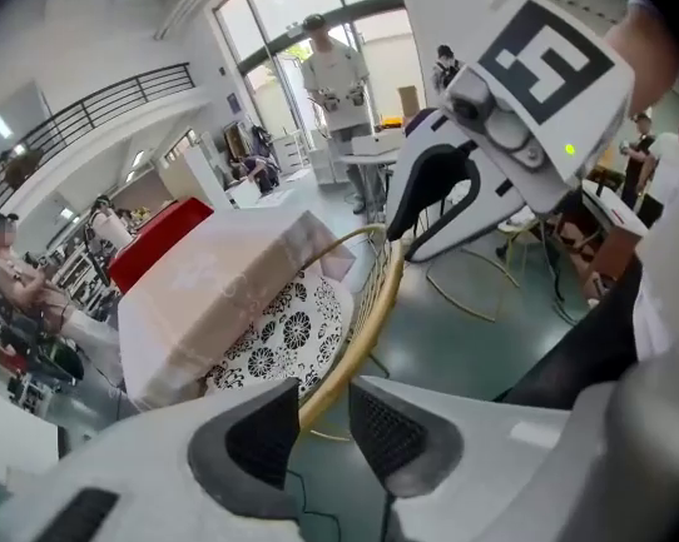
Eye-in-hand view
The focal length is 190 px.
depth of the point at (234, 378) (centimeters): 36
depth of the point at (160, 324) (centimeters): 31
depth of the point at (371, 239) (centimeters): 147
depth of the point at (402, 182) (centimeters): 15
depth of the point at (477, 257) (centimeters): 111
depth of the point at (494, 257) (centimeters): 107
